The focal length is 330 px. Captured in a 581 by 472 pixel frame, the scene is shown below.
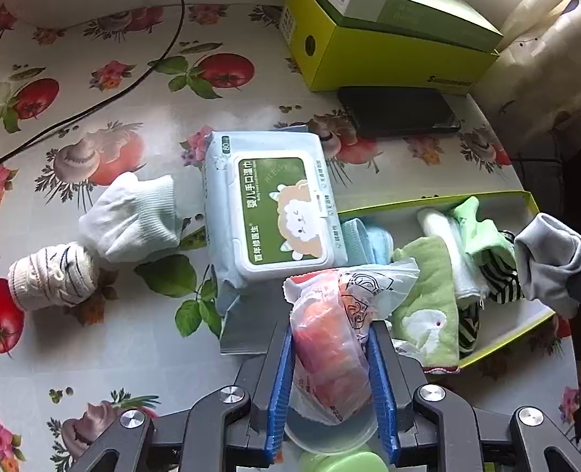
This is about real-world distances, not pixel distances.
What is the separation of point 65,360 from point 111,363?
4.4 centimetres

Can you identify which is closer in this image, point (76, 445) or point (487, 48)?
point (76, 445)

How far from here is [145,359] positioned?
225mm

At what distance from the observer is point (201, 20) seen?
38.2 centimetres

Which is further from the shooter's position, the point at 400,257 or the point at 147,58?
the point at 147,58

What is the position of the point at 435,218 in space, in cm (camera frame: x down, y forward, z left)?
(-1.7, 29.0, -13.6)

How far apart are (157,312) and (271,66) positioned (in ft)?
1.00

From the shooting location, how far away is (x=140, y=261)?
0.25 m

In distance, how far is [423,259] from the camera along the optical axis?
245 millimetres

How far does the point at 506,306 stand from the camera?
0.981 ft

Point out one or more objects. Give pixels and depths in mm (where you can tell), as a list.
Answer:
- black cable [61, 123]
- striped white sock [53, 276]: 191 mm
- pale blue mitten [133, 220]: 227 mm
- green box [383, 37]: 298 mm
- black phone [399, 110]: 368 mm
- green towel [429, 311]: 232 mm

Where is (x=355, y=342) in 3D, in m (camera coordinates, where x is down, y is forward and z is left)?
(0.037, 0.109, -0.022)

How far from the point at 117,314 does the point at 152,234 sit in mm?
72

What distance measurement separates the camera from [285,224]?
0.706ft

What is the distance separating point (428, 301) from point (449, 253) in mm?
56

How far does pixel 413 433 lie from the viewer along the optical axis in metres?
0.07

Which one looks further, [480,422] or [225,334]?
[225,334]

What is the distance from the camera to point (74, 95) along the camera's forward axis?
298 millimetres
